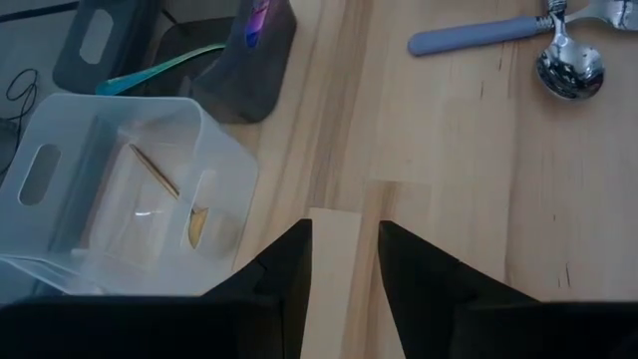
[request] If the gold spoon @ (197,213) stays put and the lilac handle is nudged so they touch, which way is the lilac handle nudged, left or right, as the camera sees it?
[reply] Left
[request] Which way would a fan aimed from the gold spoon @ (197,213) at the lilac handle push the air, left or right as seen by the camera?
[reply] Right
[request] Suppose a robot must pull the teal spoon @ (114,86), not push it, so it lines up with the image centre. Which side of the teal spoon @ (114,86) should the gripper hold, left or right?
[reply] Right
